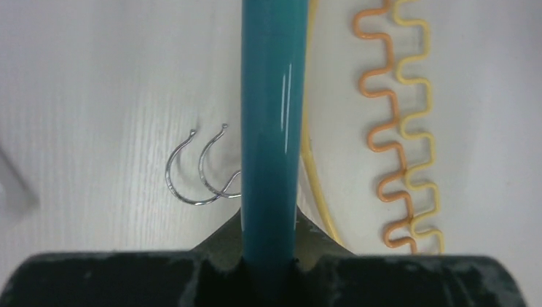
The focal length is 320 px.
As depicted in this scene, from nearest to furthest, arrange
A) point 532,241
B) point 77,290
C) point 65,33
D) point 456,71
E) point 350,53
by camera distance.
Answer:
point 77,290, point 65,33, point 350,53, point 456,71, point 532,241

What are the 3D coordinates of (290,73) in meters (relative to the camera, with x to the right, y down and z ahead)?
(0.004, -0.016, 0.061)

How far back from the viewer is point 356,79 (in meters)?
0.26

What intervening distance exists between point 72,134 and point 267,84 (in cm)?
22.2

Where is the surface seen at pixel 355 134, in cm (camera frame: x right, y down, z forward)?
(7.2, -1.6, 27.0)

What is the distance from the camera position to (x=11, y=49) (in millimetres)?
216

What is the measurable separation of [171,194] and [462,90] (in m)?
0.27

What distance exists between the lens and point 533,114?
0.30 meters

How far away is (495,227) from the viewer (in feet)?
1.03

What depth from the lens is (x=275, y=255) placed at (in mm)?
72

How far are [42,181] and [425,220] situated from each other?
32.2 centimetres

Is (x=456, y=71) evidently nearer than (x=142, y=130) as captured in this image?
No

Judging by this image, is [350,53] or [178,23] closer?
[178,23]

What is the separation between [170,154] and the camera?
245mm

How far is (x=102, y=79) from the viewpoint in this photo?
9.00 inches

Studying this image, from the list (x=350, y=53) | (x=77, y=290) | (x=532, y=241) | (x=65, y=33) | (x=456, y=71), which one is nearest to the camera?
(x=77, y=290)

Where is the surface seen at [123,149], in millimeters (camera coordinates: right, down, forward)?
(-111, -3, 238)

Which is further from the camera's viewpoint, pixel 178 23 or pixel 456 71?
pixel 456 71

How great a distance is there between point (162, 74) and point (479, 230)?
329 millimetres

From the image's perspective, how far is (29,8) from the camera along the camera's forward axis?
21.4cm

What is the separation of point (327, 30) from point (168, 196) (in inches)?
7.21

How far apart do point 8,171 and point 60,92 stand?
66 millimetres

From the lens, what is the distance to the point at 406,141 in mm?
280
